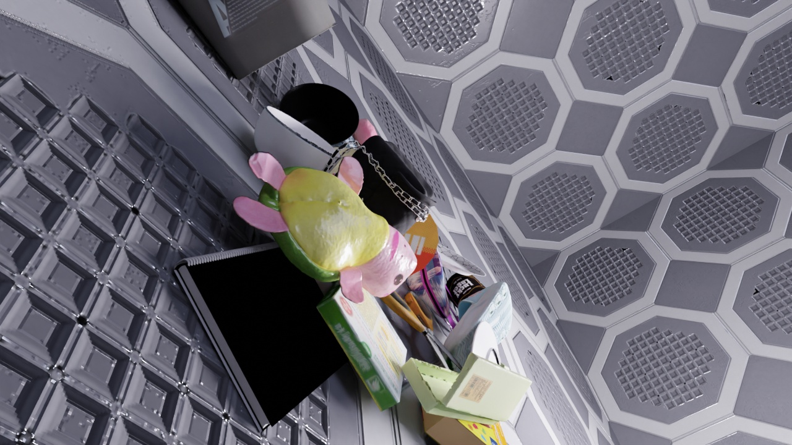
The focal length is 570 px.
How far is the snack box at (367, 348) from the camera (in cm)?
66.5
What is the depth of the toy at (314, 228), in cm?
61.3
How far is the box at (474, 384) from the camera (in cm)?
70.7
